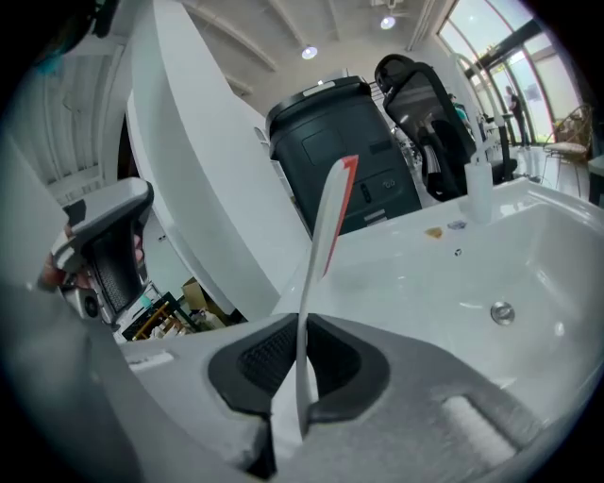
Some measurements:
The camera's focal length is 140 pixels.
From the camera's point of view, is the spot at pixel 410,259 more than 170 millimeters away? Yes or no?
Yes
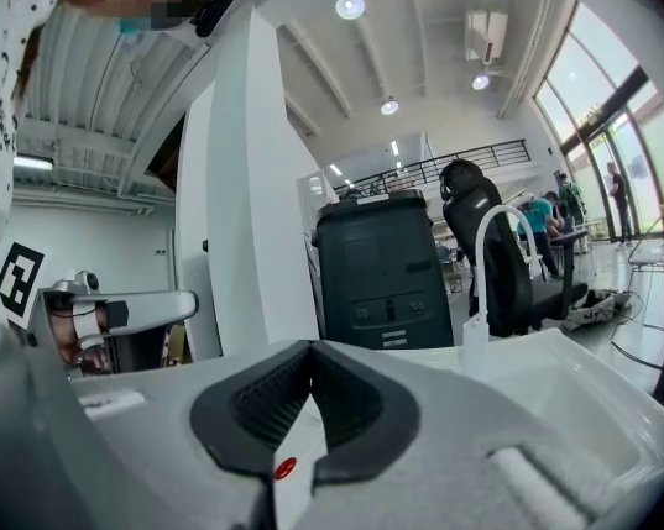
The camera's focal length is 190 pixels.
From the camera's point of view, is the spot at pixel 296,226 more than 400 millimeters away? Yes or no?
Yes
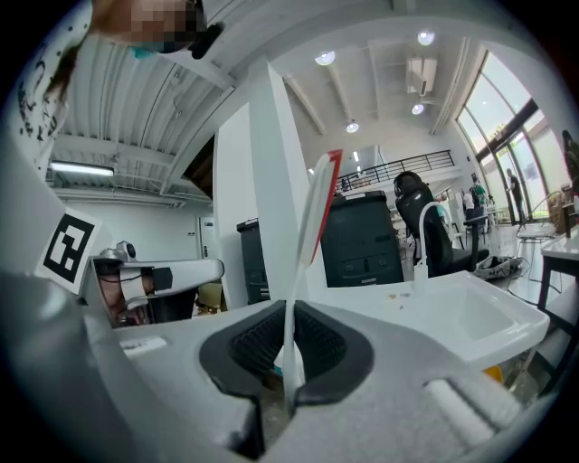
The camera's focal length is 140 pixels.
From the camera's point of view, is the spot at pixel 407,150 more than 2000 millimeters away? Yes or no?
Yes
